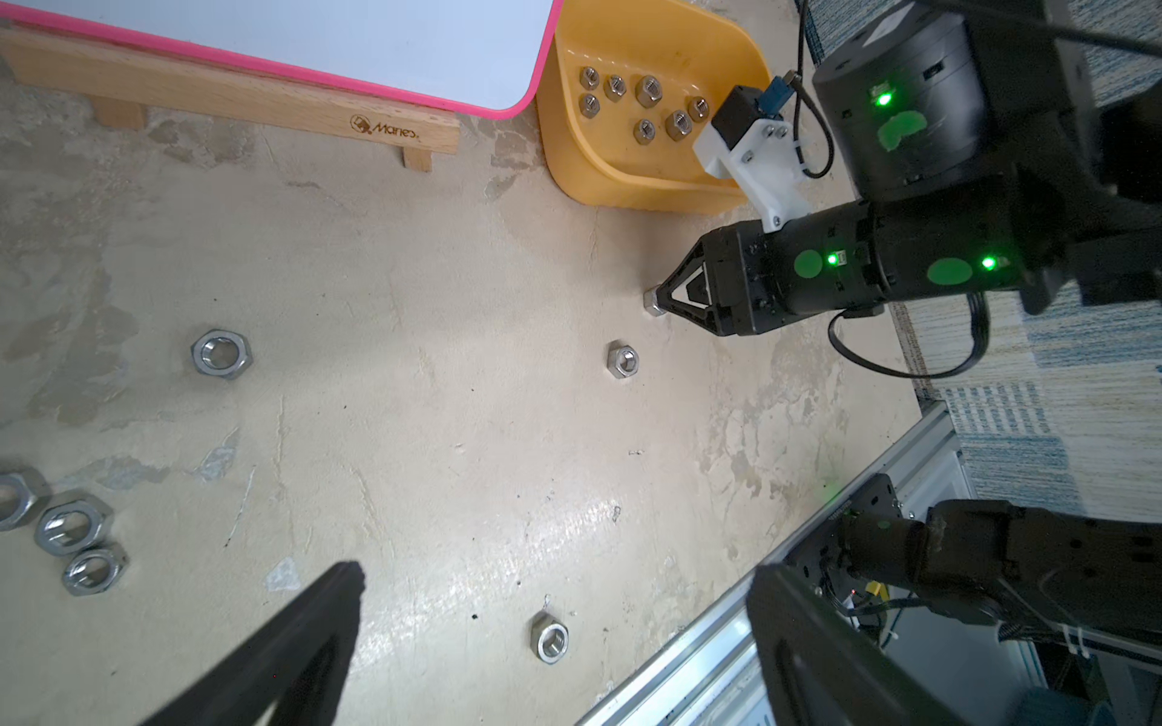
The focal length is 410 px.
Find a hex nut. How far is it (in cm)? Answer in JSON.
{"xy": [94, 568], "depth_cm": 19.2}
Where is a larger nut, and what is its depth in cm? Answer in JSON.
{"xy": [86, 512], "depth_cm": 18.9}
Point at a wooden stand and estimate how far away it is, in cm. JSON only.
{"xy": [127, 79], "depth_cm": 18.2}
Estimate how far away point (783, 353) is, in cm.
44.7
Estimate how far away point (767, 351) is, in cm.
43.5
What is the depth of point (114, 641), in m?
0.19
